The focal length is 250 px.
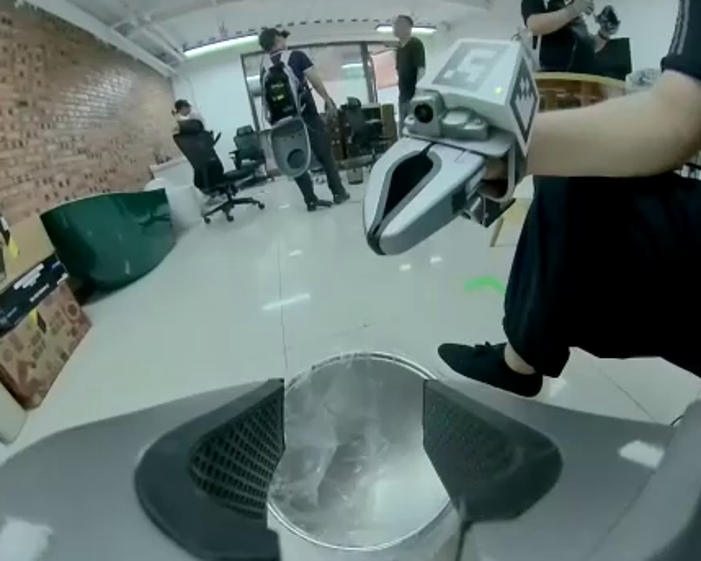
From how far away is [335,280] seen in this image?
110.0 cm

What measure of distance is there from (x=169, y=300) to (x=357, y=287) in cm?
102.3

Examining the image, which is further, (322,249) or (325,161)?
(325,161)

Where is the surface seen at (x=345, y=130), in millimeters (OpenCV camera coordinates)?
(-79, -2424, 3565)

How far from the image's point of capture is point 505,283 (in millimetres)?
889

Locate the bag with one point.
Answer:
(348, 452)

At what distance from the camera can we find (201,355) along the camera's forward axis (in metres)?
0.80

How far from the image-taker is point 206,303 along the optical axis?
109.2 cm

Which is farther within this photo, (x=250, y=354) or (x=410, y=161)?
(x=250, y=354)

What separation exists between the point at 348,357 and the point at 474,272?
2.747ft

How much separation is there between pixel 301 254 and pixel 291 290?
35.9 centimetres

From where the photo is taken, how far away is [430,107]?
6.21 inches

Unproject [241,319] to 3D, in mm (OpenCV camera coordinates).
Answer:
(-444, 163, 951)

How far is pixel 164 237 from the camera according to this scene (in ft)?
5.84

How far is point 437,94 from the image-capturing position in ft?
0.51

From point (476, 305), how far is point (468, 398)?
858mm

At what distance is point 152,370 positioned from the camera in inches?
29.60

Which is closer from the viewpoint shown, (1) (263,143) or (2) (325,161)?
(2) (325,161)
